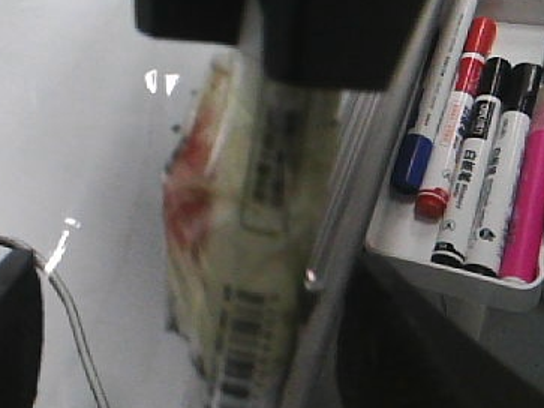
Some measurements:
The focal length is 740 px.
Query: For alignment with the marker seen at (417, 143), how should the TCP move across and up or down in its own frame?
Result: right: 13.3 cm, then down: 10.2 cm
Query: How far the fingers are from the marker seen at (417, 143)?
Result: 33.3 cm
